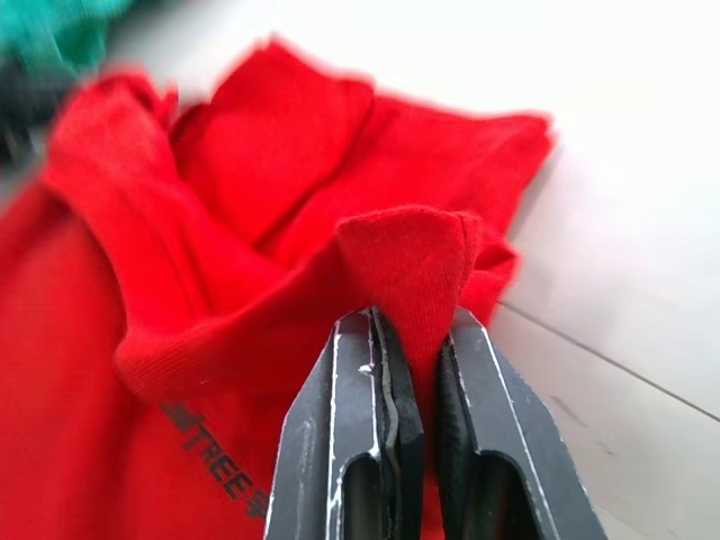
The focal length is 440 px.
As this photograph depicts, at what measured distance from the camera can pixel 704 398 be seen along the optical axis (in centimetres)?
10.2

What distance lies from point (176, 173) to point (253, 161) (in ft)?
0.106

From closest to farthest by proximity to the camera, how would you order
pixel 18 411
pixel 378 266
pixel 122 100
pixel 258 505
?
1. pixel 378 266
2. pixel 258 505
3. pixel 18 411
4. pixel 122 100

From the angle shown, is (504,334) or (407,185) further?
(407,185)

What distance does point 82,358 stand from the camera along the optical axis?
153mm

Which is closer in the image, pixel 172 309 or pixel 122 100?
pixel 172 309

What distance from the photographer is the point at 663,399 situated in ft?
0.344

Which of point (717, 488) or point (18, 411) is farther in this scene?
point (18, 411)

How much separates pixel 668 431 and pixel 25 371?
20.0 cm

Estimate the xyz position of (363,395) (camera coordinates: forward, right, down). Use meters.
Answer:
(0.064, 0.001, 0.018)

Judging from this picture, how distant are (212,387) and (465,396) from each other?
8.5 centimetres

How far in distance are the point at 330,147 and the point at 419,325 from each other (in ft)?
0.385

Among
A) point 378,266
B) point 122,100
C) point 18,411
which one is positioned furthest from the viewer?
point 122,100

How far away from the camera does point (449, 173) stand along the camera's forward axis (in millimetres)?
152

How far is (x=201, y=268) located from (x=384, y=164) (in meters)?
0.076

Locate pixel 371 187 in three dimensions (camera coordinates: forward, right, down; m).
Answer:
(0.162, 0.005, -0.030)

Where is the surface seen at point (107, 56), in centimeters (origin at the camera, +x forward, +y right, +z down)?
(27.7, -16.1, -13.6)

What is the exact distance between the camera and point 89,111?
18.6cm

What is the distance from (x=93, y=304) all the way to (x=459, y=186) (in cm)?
14.1

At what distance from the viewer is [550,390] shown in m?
0.113

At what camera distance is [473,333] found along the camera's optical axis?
74mm

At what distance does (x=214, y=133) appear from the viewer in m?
0.200

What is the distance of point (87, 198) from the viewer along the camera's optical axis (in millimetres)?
163
